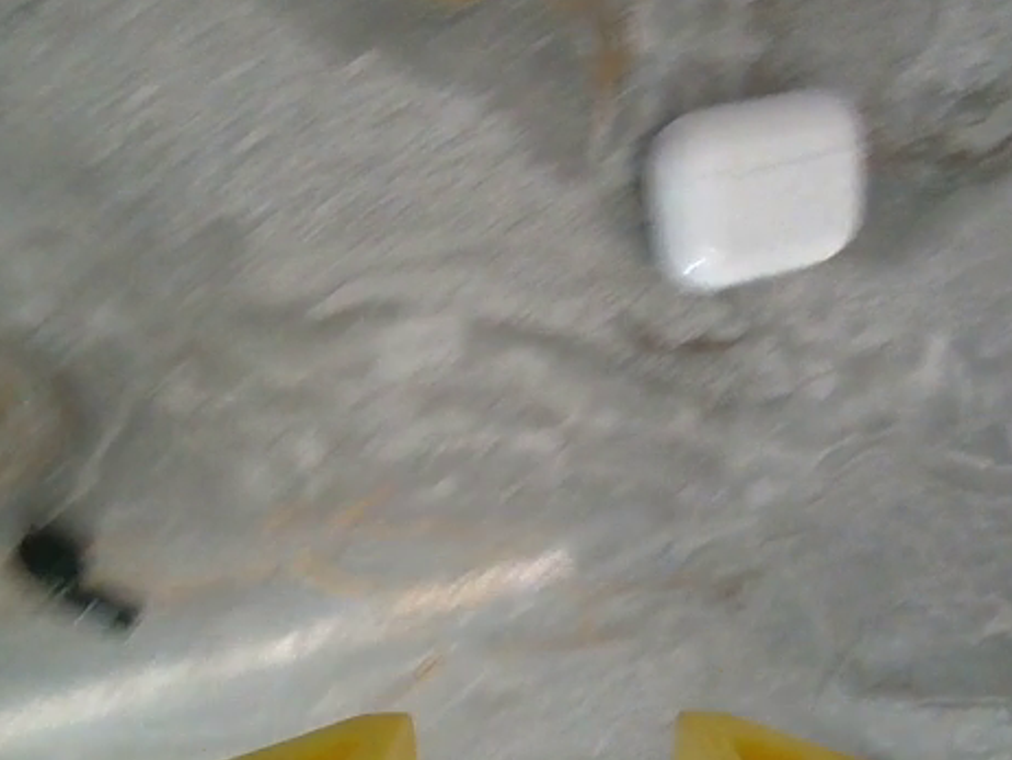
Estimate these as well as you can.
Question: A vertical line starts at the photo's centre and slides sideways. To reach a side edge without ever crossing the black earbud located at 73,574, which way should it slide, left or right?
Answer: right

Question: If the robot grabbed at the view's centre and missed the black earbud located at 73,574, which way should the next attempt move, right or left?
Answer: left

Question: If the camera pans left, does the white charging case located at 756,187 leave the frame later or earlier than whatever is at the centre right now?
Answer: earlier

